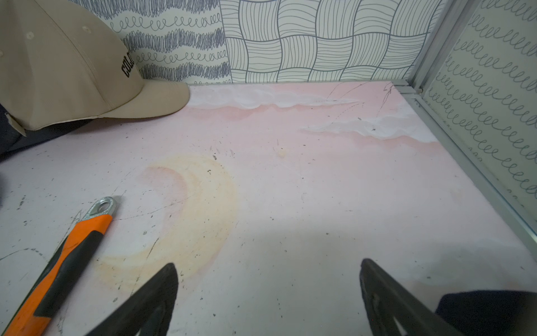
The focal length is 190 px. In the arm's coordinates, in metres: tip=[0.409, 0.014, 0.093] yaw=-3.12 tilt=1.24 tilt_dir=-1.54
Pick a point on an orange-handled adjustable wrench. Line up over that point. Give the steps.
Orange-handled adjustable wrench: pixel (67, 256)
Spot straight below the gripper: (268, 305)
Gap right in the picture ≈ -0.173 m
Gap up in the picture ≈ 0.029 m
Picture right, in the arm's axes = (cos(yaw), sin(yaw)) = (cos(-3.12), sin(-3.12)) = (-1.000, -0.022)
Picture up, in the arm's axes = (-sin(yaw), cos(yaw)) = (0.022, -1.000)
Move = gap right × picture right + gap up × picture up = -0.173 × (-1.000, -0.022) + 0.029 × (0.022, -1.000) = (0.174, -0.025) m
New position = tip + move = (0.409, 0.014) + (0.174, -0.025) = (0.583, -0.011) m
Distance to move = √(0.174² + (-0.025)²) = 0.176 m
Lined up already (within 0.02 m)? 0.176 ≥ 0.02, so no
